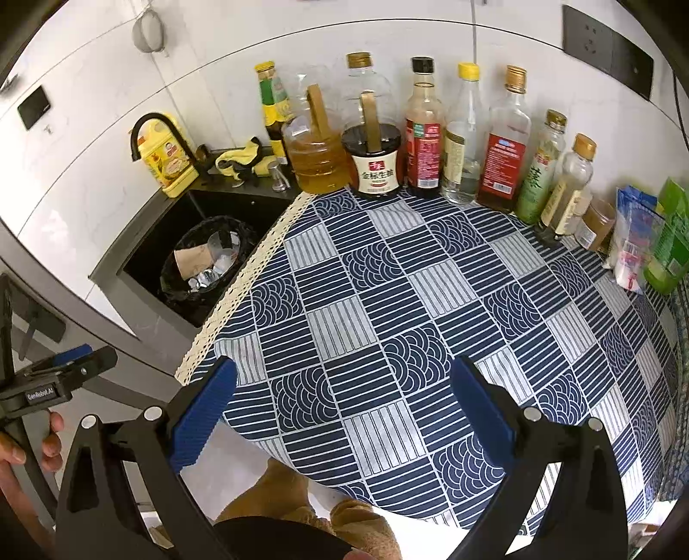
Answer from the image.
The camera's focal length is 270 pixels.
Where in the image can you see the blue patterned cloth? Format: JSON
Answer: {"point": [387, 301]}
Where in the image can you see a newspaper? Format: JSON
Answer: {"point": null}
